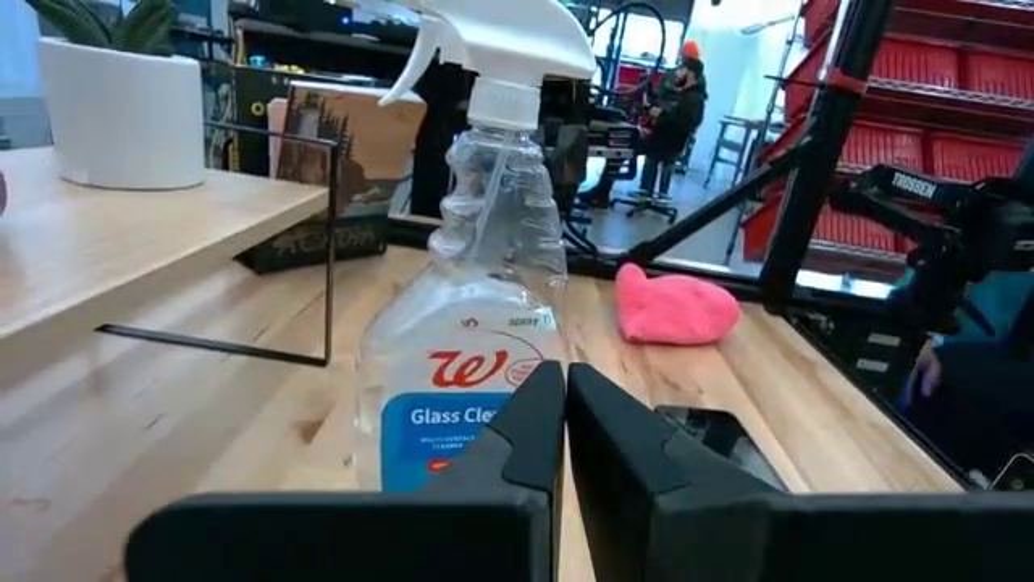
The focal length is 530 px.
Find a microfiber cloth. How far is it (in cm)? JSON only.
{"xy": [676, 309], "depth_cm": 60.0}
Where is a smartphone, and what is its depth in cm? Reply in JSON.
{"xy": [713, 427], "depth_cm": 44.6}
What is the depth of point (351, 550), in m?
0.04
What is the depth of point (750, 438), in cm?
44.1
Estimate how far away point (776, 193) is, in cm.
84.0
